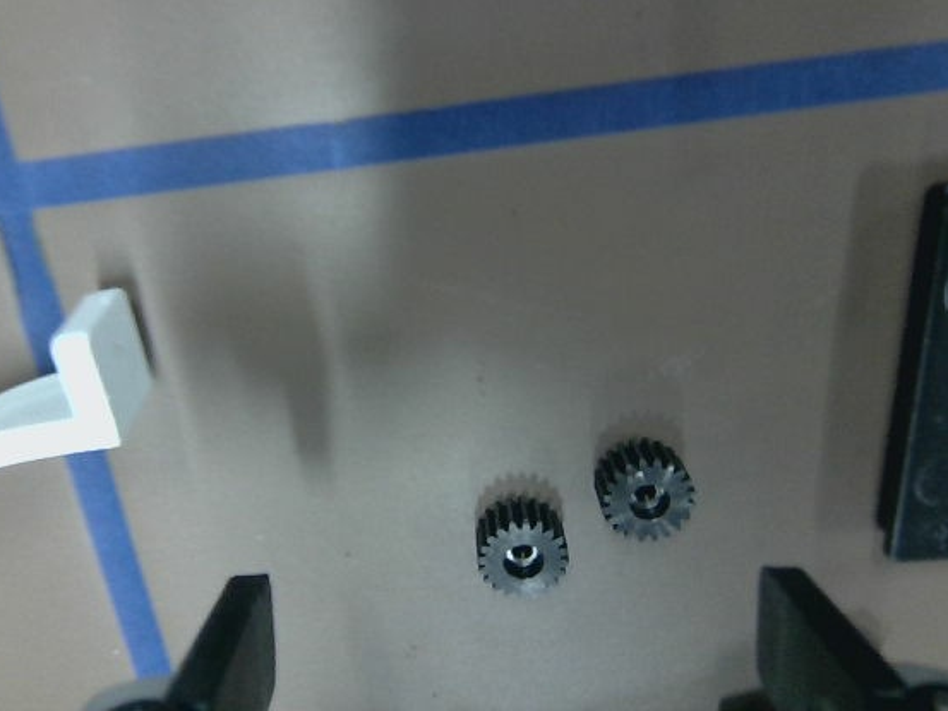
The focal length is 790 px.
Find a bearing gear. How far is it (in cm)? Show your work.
Position in the image: (643, 483)
Edges: (629, 443), (660, 537)
Span in the image = sqrt((660 - 629)**2 + (537 - 443)**2) = 99 px
True span ~ 2.3 cm
Depth = focal length * true span / span in the image = 790 * 2.3 / 99 = 18.4 cm
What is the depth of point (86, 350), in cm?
15.2
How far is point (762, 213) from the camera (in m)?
0.171
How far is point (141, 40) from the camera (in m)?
0.159
